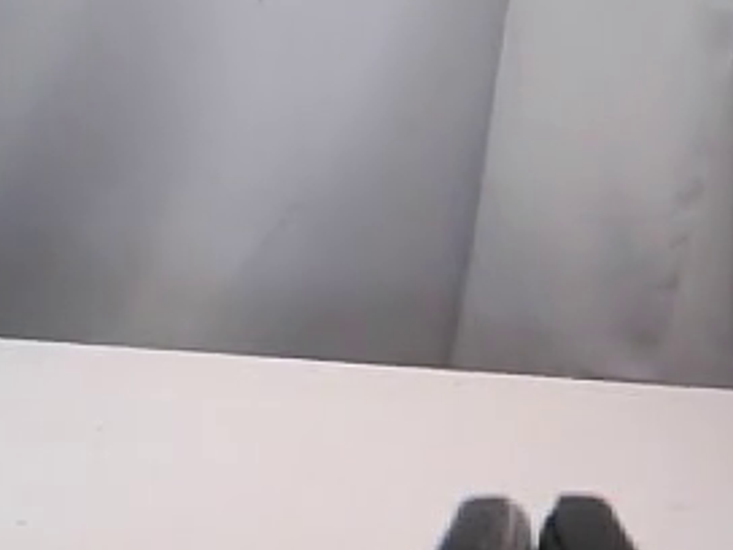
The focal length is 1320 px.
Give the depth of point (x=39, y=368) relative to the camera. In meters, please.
0.71 meters
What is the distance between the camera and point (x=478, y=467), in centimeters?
64 centimeters
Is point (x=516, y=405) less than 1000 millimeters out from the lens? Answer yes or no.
yes
